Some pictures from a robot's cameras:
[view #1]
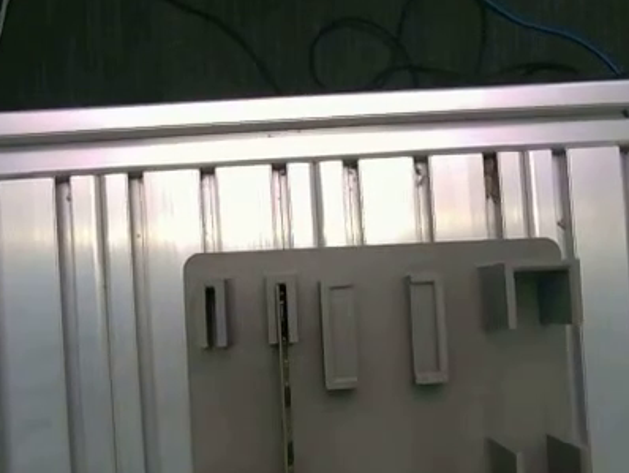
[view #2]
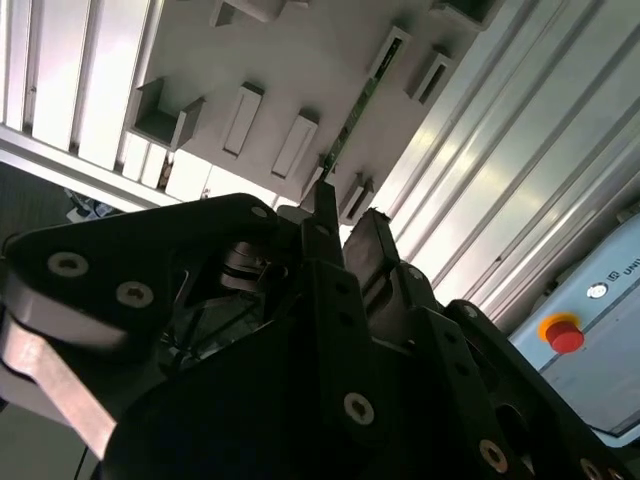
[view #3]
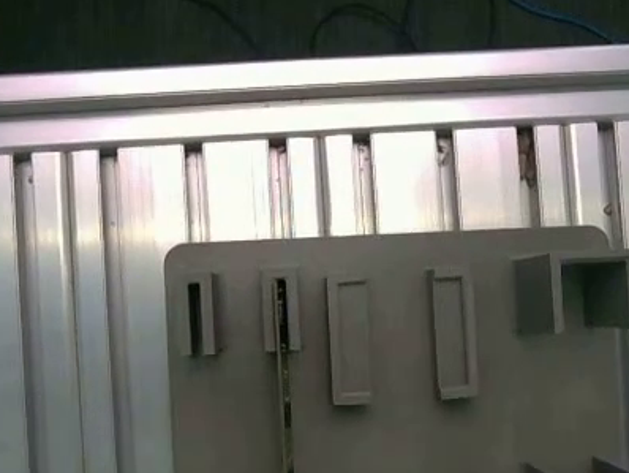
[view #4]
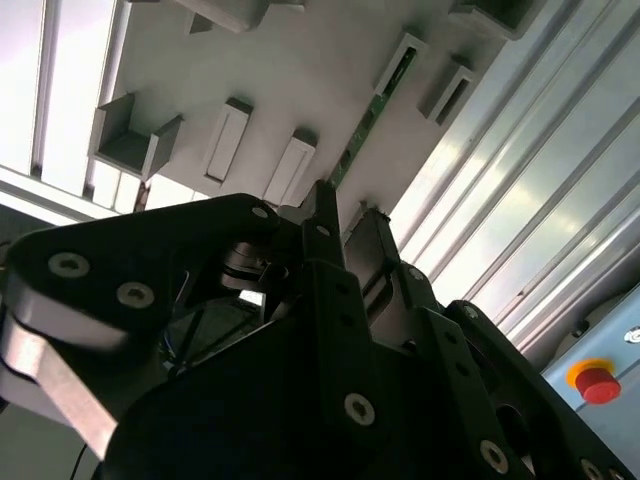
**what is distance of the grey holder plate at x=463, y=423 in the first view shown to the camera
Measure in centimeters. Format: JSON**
{"result_cm": 33.3}

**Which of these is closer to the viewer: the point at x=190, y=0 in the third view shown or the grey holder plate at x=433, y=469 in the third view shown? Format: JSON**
{"result": "grey holder plate at x=433, y=469 in the third view shown"}

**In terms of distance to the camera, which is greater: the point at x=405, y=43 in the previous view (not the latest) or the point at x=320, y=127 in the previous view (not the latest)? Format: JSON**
{"result": "point at x=405, y=43 in the previous view (not the latest)"}

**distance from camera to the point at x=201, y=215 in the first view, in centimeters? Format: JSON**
{"result_cm": 34.8}

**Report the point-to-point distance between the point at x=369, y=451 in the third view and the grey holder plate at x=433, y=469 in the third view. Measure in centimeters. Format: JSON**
{"result_cm": 3.1}

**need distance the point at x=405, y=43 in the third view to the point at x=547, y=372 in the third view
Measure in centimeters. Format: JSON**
{"result_cm": 98.2}

